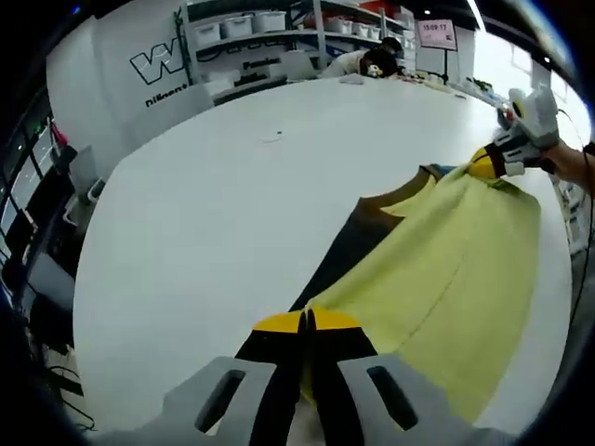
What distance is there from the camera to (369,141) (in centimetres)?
28.4

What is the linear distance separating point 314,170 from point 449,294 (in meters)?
0.20

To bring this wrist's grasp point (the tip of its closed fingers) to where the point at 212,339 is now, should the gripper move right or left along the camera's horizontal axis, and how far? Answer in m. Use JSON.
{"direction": "left", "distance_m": 0.064}

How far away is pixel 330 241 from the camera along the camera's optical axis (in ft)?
0.55

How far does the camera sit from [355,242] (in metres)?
0.16

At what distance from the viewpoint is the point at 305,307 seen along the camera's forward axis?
12.2cm

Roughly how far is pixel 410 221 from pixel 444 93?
1.20 meters

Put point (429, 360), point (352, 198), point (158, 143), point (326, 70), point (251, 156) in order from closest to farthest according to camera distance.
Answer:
point (429, 360), point (352, 198), point (251, 156), point (158, 143), point (326, 70)

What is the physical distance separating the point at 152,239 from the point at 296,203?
0.19 meters

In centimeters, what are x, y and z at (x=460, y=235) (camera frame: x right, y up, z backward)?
(14.7, -1.2, -13.9)

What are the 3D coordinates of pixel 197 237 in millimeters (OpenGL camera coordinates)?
(-110, -16, -187)

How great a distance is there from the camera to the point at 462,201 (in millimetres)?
164

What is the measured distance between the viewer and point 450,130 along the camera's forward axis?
322 mm

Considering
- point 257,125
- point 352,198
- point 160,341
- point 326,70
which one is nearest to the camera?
point 160,341

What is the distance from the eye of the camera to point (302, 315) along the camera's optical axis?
0.327 ft

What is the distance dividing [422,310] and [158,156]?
1.940ft

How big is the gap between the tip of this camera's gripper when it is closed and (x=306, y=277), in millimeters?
25

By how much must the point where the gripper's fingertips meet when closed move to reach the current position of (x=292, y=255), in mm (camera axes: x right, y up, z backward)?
(-5, 24, -37)

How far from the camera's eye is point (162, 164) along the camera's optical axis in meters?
0.35

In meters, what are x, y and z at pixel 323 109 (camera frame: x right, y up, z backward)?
(0.054, 0.277, -0.424)

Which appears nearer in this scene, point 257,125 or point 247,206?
point 247,206

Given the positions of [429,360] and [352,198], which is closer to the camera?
[429,360]

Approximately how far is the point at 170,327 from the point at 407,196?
262 millimetres

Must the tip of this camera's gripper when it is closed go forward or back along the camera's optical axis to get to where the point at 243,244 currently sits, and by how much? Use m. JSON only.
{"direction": "forward", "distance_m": 0.050}

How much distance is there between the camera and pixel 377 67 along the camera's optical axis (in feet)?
2.97

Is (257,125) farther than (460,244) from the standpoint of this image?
Yes

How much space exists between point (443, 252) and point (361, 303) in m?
0.09
